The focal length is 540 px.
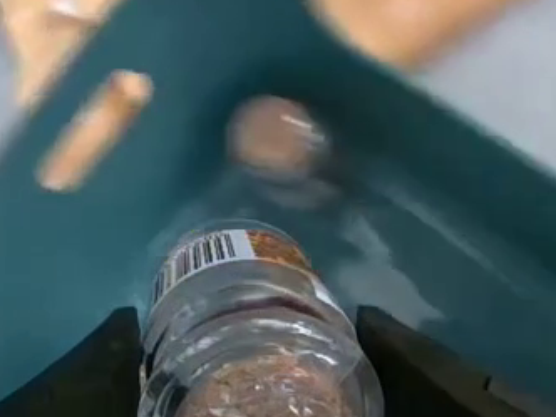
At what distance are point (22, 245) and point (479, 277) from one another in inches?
8.22

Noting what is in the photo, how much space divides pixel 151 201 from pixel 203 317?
208 millimetres

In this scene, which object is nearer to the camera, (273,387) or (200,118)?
(273,387)

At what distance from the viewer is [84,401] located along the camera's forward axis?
63 millimetres

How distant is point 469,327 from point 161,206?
0.162 metres

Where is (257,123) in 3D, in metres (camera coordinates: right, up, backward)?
(-0.012, 0.044, -0.283)

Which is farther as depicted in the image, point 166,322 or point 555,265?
point 555,265

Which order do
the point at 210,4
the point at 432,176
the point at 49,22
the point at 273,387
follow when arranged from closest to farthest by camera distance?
the point at 273,387 → the point at 210,4 → the point at 432,176 → the point at 49,22

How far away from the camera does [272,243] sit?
0.345 ft

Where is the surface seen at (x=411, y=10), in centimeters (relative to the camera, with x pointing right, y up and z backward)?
(6.2, 9.4, -27.6)

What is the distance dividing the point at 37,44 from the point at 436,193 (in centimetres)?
26.6

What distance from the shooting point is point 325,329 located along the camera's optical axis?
83 millimetres

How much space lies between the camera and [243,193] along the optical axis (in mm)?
296

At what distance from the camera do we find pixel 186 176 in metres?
0.288

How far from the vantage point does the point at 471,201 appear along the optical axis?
25.3cm

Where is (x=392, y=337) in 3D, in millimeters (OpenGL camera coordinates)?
(18, -21, -90)

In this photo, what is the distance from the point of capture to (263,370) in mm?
74

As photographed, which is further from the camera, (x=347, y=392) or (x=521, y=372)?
(x=521, y=372)

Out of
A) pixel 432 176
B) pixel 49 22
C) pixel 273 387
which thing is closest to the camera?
pixel 273 387

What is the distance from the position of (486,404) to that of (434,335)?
0.644 ft

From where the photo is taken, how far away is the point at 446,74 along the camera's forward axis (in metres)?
0.282

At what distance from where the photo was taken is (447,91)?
280 millimetres

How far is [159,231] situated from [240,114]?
0.078 meters
